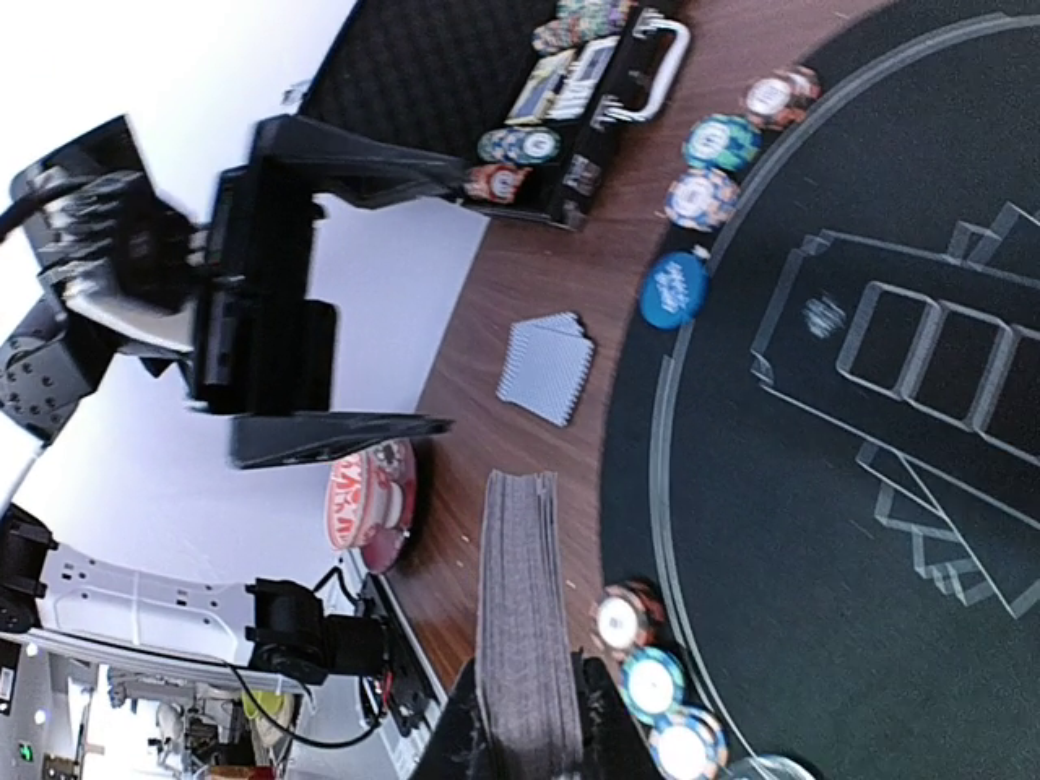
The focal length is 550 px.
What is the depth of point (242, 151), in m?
0.503
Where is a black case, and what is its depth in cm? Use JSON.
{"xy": [416, 73], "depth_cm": 53.0}
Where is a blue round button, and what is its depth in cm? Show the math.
Location: (676, 283)
Endpoints: (656, 327), (693, 254)
Span in the image = √((693 - 656)² + (327 - 254)²) = 82 px
True span ≈ 5.0 cm
Distance from the camera = focal length × true span / span in the image = 550 × 5.0 / 82 = 33.5 cm
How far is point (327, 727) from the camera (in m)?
0.595
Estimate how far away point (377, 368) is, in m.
0.651
